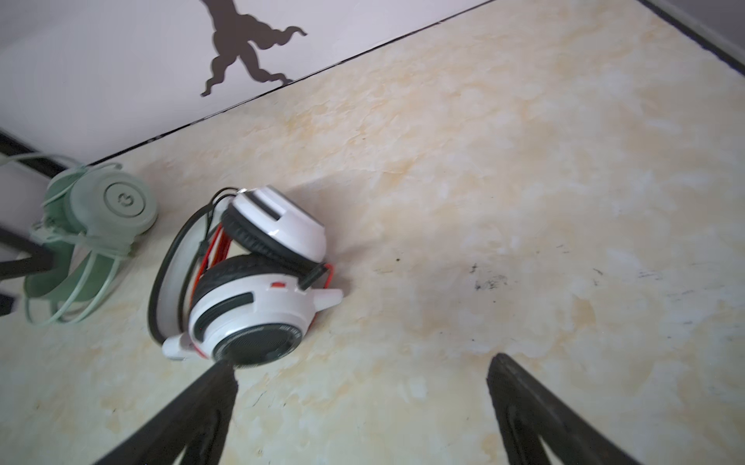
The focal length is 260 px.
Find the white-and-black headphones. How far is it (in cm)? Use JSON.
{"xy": [249, 312], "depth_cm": 18.6}
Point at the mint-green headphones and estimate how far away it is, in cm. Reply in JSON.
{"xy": [99, 205], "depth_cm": 35.7}
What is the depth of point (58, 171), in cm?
64.8
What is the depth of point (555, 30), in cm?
33.4
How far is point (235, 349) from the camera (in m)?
0.193
